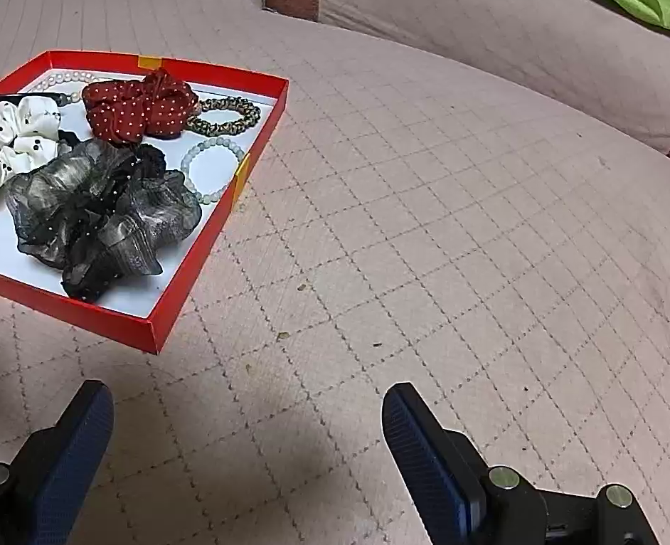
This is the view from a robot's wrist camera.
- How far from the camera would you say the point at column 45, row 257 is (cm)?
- 18.4 cm
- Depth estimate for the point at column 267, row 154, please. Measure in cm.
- 31.6 cm
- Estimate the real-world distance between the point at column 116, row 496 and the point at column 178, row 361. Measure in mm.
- 72 mm
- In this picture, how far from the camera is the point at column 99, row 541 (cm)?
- 13.5 cm
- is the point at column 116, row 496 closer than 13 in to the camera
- Yes
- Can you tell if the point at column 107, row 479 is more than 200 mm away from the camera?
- No
